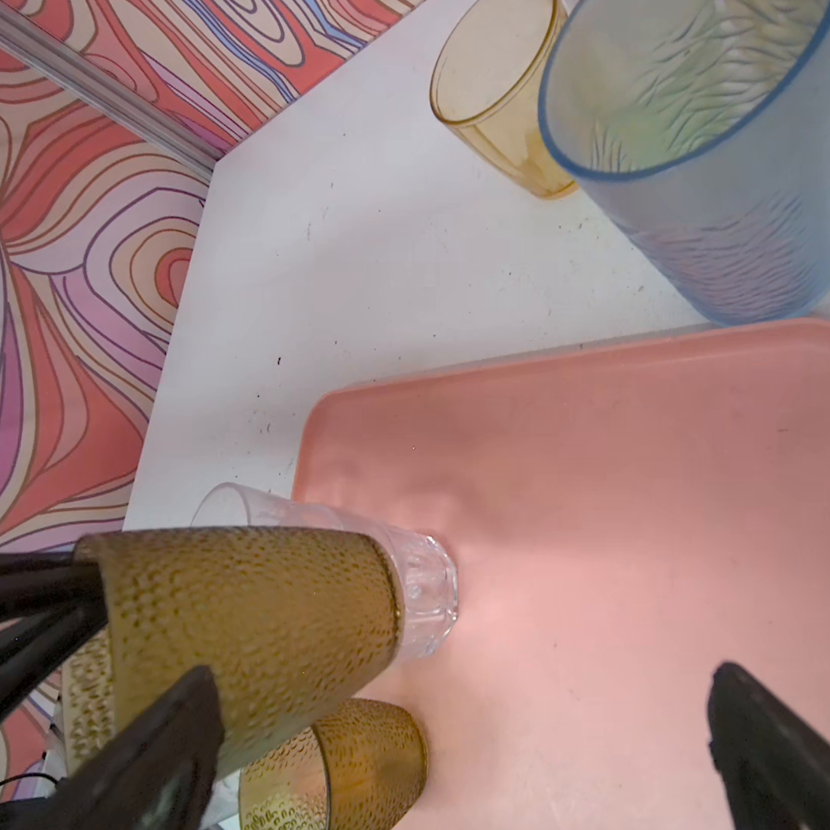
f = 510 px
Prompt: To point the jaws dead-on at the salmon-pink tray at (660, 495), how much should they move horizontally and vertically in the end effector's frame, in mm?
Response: Right by 96 mm and down by 62 mm.

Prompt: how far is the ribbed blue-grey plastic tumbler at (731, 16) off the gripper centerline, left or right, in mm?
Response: Right by 88 mm.

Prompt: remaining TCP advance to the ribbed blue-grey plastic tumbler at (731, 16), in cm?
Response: 14.3 cm.

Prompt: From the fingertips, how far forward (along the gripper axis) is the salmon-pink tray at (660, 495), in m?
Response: 0.143 m.

